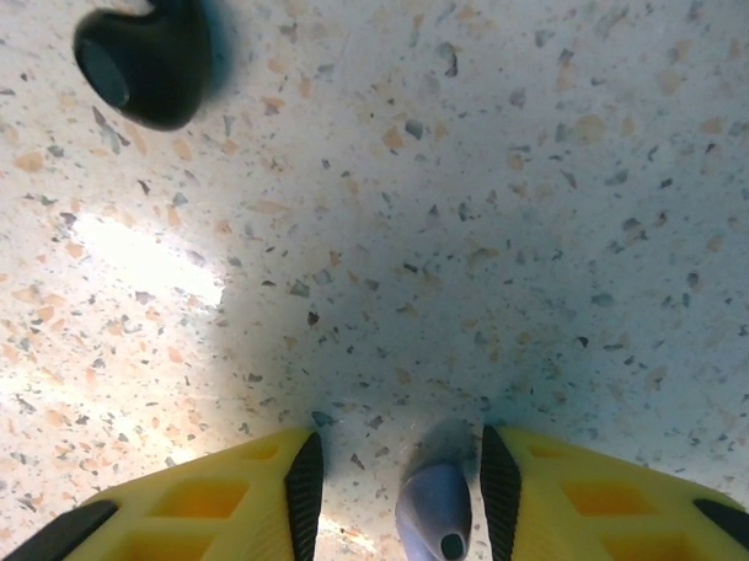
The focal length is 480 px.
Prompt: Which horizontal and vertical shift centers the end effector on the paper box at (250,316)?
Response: Not in view

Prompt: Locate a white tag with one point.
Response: Not in the image

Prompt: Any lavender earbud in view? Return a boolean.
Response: True

